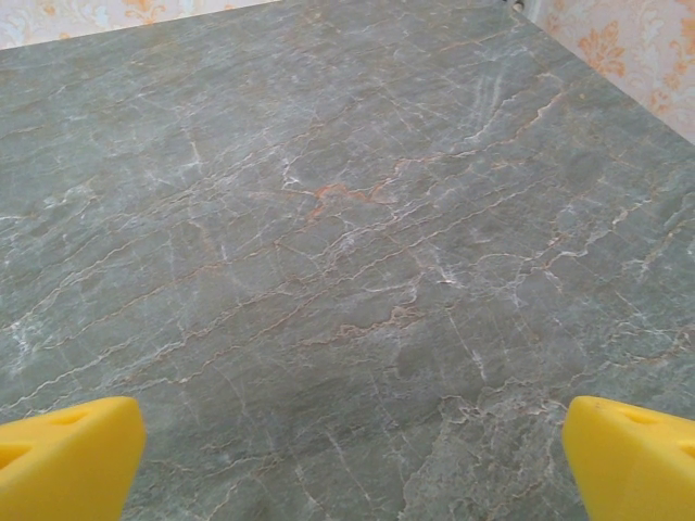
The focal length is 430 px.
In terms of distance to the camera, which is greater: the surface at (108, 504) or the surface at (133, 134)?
surface at (133, 134)
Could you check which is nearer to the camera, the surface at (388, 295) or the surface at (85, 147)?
surface at (388, 295)
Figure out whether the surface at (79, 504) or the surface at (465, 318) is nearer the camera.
surface at (79, 504)
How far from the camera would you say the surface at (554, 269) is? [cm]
19.0
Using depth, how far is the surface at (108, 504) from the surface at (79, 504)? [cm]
0.9
